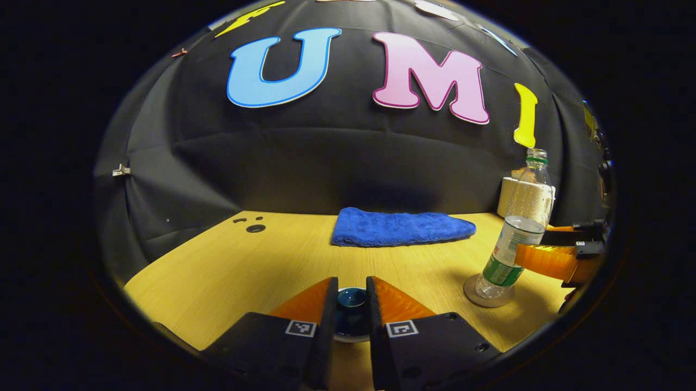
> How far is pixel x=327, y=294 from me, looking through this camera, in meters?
0.112 m from the camera.
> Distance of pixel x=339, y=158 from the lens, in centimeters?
Looks like 40.6 cm.
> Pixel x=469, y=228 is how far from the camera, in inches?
Pixel x=469, y=228 sits about 12.8 in away.
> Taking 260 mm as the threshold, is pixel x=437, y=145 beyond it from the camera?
Yes.
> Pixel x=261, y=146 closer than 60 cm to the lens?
Yes.
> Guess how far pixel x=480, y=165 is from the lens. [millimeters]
Roughly 390 mm from the viewpoint.
